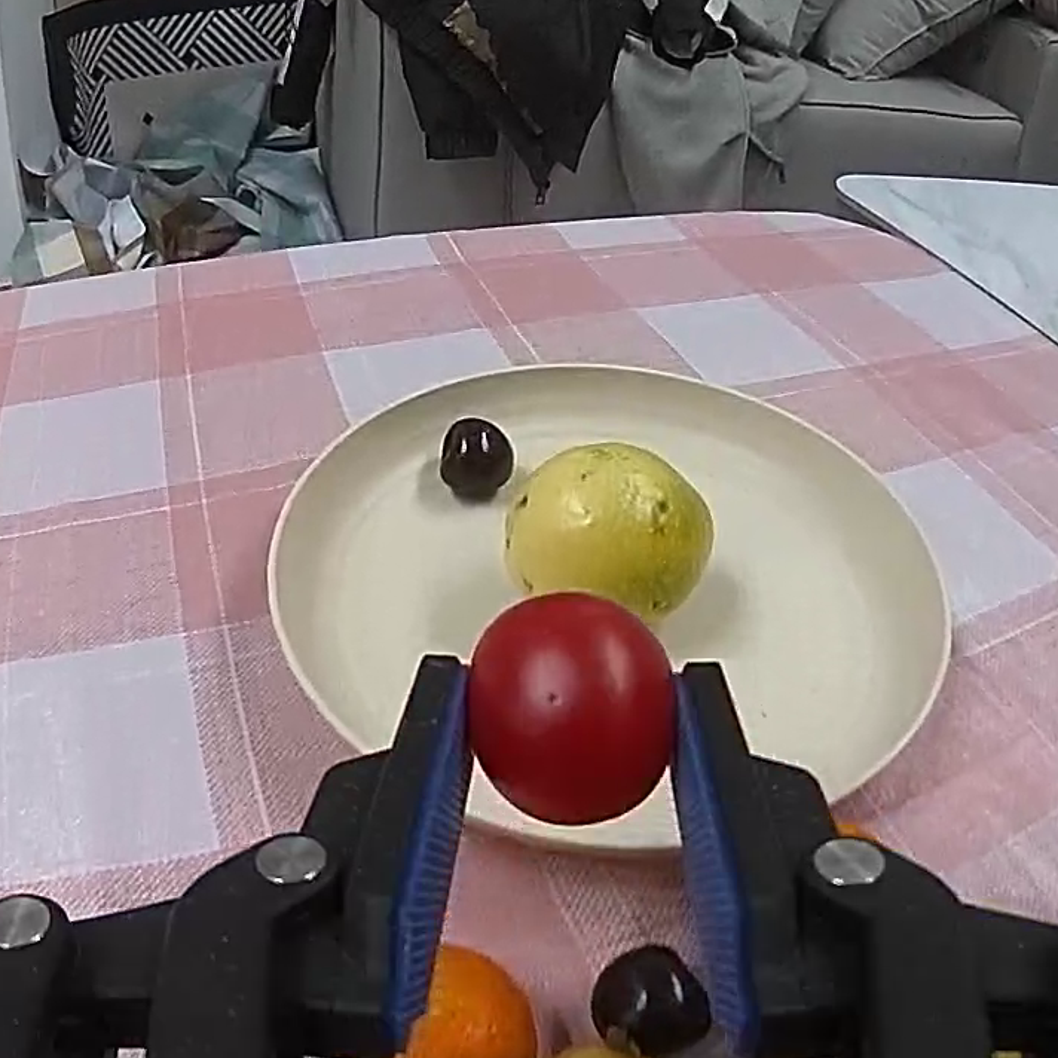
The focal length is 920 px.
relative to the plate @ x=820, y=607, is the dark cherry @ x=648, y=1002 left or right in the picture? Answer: left
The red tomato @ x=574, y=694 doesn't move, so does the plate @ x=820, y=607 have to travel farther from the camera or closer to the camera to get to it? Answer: closer
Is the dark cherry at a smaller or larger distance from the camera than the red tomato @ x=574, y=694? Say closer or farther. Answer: farther
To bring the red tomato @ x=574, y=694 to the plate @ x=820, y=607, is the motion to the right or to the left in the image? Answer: right
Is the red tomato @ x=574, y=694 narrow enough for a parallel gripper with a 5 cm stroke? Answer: yep
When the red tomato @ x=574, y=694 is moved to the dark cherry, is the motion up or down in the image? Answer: down
